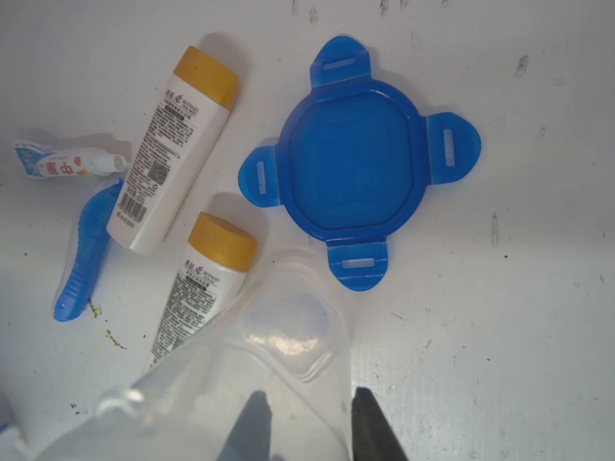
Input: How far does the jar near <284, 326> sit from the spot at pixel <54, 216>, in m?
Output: 0.198 metres
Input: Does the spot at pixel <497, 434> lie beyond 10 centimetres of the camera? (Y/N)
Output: Y
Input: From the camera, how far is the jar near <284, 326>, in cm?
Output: 18.4 centimetres
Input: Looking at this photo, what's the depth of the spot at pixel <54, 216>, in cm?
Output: 23.1 centimetres
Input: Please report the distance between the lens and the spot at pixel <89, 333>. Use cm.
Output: 22.6 centimetres
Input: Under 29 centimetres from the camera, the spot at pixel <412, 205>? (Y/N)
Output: Y
